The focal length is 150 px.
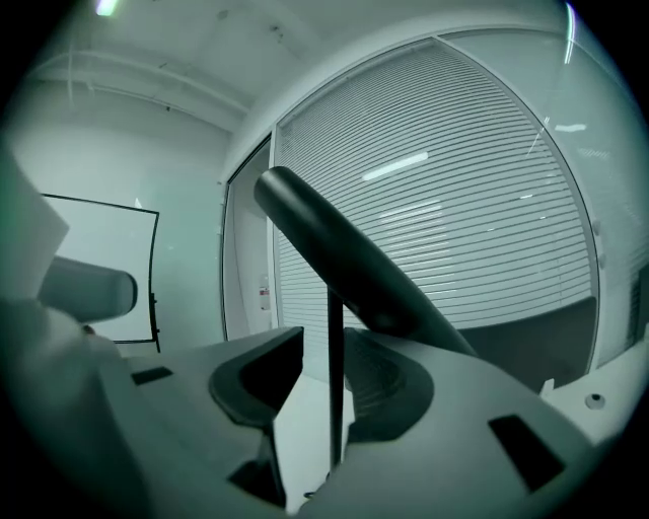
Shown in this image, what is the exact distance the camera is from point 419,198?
417mm

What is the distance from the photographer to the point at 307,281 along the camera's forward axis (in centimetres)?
64.9

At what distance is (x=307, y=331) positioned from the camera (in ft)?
2.046

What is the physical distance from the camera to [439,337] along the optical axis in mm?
78

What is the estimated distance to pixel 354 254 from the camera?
0.098 m

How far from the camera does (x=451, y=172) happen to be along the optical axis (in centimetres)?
35.5

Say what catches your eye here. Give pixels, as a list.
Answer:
- thin upright stem [334, 374]

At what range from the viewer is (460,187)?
1.117 ft

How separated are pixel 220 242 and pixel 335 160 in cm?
136.0

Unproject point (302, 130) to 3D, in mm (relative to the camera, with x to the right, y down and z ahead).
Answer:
(-135, -767, 772)

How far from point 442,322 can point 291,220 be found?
12.9 cm

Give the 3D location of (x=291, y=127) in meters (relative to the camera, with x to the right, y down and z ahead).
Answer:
(-0.226, -0.874, 0.844)

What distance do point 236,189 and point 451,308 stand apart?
2.200 m

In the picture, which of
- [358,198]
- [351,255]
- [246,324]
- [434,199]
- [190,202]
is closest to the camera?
[351,255]

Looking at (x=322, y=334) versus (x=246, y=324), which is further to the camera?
(x=246, y=324)

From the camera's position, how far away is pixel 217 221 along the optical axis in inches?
54.29
